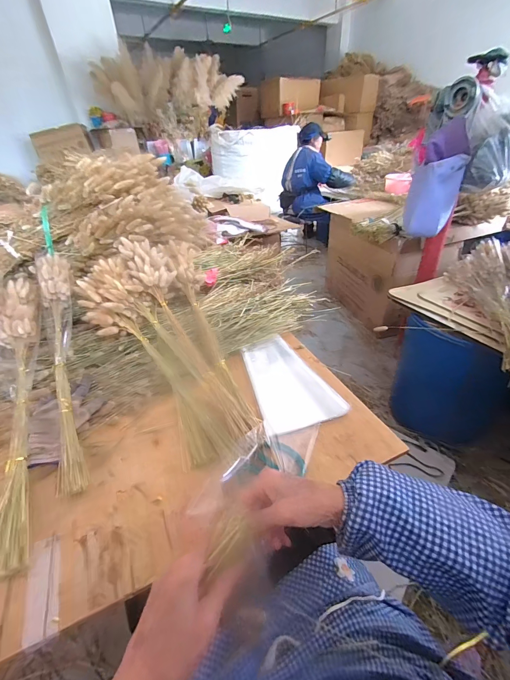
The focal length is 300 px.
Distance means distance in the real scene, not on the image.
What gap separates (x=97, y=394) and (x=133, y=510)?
27.1 cm

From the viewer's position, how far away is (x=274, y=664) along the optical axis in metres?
0.383

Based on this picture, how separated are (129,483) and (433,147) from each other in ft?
4.500

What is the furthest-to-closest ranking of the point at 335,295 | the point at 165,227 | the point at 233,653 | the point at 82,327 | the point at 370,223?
the point at 335,295 > the point at 370,223 > the point at 165,227 > the point at 82,327 > the point at 233,653

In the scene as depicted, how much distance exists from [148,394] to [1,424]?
0.288m

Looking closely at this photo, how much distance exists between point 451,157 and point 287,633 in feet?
4.402

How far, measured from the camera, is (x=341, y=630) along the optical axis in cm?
40.3

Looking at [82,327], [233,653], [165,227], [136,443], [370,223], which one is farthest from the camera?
[370,223]

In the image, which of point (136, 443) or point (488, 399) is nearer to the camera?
point (136, 443)

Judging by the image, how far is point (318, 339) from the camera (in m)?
1.813

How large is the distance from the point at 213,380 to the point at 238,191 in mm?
1612

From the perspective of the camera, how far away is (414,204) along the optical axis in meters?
1.140

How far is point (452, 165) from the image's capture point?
1029mm

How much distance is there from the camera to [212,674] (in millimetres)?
374

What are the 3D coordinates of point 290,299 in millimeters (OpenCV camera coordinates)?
(103, -119, 875)

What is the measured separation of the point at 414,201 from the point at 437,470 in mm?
974

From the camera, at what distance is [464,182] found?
1.089 m

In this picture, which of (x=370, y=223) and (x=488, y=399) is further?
(x=370, y=223)

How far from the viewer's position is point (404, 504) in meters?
0.296

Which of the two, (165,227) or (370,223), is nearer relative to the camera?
(165,227)

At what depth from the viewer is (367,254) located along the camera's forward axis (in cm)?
170.2

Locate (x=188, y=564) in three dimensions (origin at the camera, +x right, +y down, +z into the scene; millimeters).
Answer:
(-61, 205, 276)

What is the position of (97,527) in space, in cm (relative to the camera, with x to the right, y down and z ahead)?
(-23.2, 27.6, 44.6)
